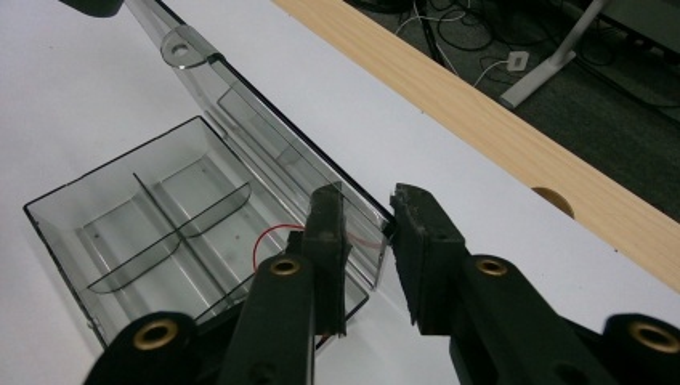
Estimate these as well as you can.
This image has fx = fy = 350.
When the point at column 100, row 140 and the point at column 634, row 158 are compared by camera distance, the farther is the point at column 634, row 158.
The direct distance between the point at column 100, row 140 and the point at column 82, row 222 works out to 0.081 m.
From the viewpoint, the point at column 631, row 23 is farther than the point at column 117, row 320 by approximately 0.969 m.
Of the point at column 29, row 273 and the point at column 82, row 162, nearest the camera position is the point at column 29, row 273.
